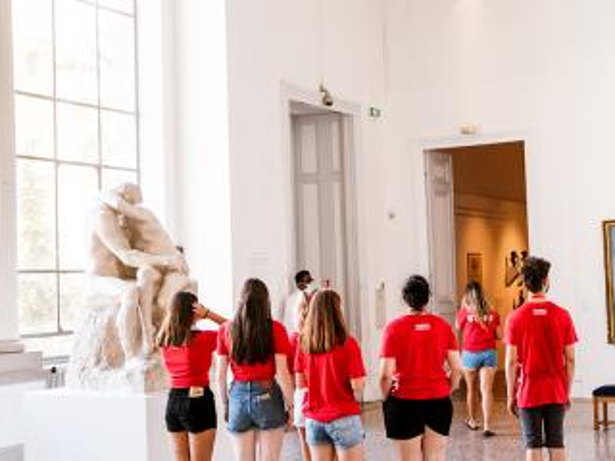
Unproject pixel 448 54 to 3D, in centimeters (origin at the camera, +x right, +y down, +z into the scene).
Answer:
(234, -292, 1652)

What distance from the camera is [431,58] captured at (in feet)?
54.7

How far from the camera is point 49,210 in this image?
12354 mm

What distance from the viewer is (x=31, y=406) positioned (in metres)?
9.17

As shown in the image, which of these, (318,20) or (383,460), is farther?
(318,20)

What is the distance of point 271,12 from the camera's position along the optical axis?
14.4m

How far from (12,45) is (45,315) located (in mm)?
3221

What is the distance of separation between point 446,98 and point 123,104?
18.4 feet

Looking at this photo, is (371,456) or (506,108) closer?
(371,456)

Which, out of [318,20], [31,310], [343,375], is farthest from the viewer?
[318,20]

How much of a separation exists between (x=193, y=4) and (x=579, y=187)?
647cm

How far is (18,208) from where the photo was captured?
12015mm

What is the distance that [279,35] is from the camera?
571 inches

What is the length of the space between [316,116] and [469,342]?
5.88 metres

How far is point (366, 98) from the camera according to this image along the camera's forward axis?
54.1 ft

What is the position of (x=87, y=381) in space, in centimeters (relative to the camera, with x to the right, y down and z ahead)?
(-200, 137, 922)

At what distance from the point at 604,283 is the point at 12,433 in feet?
29.5

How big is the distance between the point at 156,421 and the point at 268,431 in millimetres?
1788

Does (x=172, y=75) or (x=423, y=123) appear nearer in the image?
(x=172, y=75)

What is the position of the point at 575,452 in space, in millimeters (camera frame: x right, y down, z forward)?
(2799, 2319, 10347)

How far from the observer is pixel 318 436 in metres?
6.37

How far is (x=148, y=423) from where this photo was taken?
839 cm

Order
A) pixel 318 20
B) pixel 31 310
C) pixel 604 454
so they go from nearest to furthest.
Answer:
pixel 604 454 → pixel 31 310 → pixel 318 20
